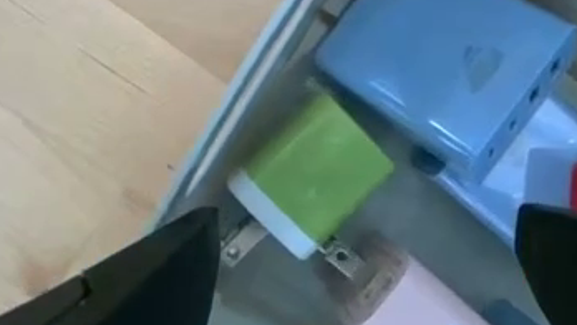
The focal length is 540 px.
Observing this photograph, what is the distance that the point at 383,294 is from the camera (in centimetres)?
14.9

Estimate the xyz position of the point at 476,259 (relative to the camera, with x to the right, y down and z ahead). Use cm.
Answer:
(6.8, 3.5, 19.0)

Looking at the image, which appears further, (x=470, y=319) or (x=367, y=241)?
(x=367, y=241)

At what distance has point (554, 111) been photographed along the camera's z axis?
15.8 cm

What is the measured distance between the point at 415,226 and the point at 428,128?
0.061 metres

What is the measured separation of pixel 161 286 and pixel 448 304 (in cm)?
9.8

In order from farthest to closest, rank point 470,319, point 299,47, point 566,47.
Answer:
point 299,47, point 470,319, point 566,47

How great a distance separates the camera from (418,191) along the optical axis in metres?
0.185

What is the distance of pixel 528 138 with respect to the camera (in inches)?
6.23

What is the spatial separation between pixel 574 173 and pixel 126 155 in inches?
5.60

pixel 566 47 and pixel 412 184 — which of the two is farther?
pixel 412 184

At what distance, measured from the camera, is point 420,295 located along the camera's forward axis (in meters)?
0.148

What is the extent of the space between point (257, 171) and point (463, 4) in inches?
2.79

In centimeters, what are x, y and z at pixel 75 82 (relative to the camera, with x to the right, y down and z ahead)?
(-6.8, -2.6, 17.6)

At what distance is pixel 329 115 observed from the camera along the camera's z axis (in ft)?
0.483

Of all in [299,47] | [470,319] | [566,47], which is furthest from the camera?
[299,47]

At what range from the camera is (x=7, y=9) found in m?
0.172

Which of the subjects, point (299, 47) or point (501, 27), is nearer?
point (501, 27)

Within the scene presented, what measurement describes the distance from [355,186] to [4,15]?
12.2 centimetres

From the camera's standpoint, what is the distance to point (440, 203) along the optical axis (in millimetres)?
186

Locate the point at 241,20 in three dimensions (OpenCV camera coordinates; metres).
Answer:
(-0.015, -0.047, 0.177)

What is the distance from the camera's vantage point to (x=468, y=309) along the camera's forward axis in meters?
0.155

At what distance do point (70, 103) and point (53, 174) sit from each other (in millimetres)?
24
